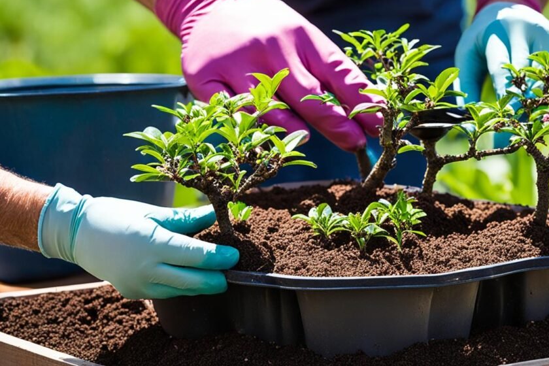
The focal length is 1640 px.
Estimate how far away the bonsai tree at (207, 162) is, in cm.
171.9
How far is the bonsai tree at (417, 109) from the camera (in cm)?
180.7
